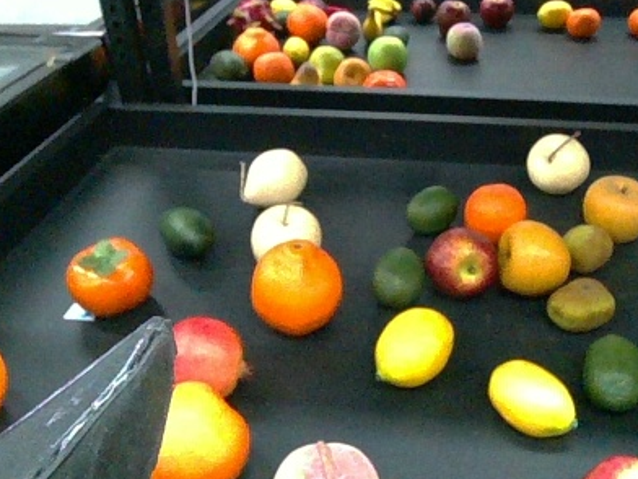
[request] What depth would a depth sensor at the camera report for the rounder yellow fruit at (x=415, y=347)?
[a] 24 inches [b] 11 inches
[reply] [a]
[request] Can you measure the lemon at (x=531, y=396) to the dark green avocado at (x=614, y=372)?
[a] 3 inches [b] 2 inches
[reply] [a]
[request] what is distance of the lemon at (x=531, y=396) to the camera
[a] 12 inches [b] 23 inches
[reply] [b]
